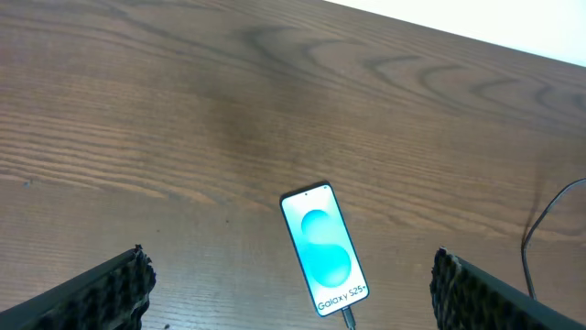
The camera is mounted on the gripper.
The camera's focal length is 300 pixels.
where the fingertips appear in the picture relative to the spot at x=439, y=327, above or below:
above
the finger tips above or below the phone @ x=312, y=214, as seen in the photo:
below
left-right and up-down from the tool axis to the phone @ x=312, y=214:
0.9 in right / 6.3 in down
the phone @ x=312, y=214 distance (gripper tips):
11.9 in
